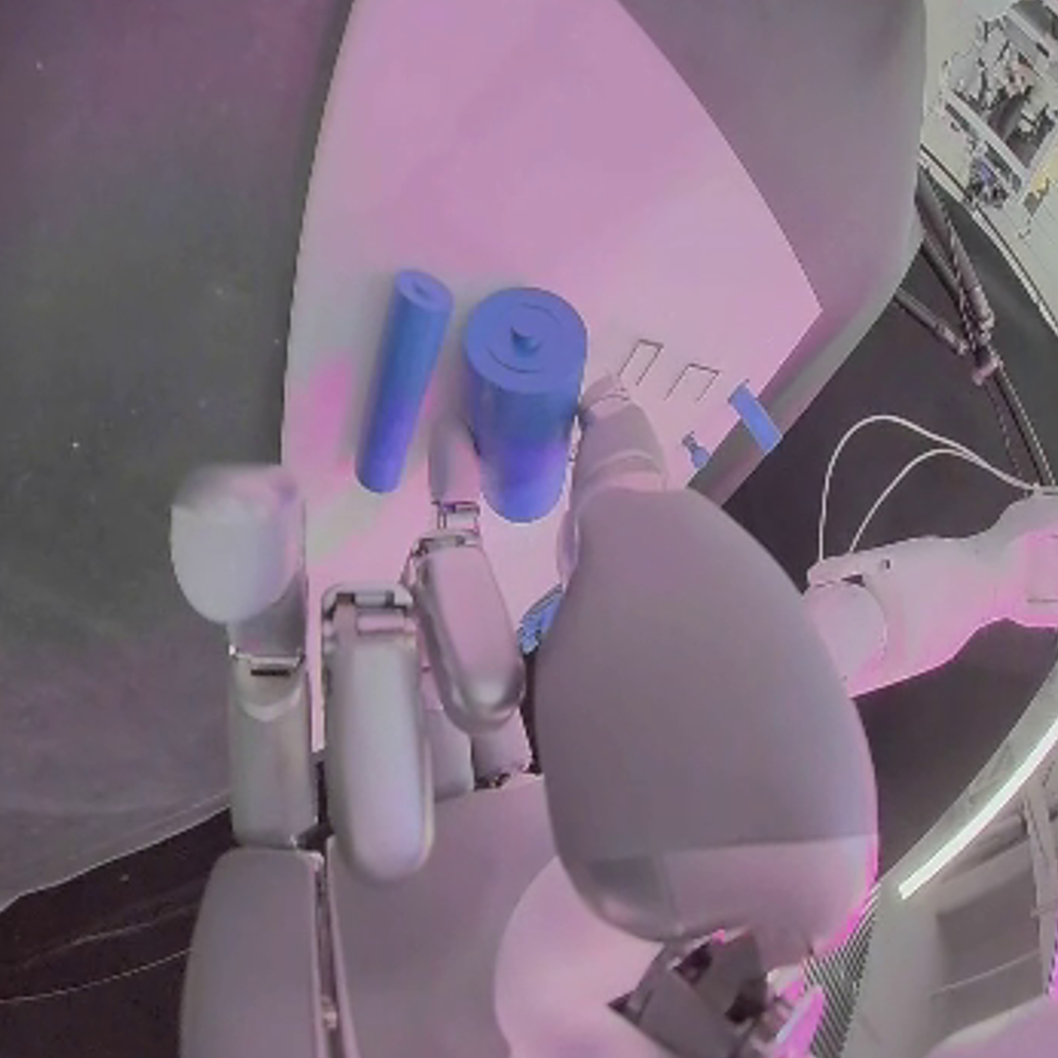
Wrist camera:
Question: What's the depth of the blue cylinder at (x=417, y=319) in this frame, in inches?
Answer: 3.2in

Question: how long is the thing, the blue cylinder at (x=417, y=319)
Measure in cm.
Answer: 4.8cm

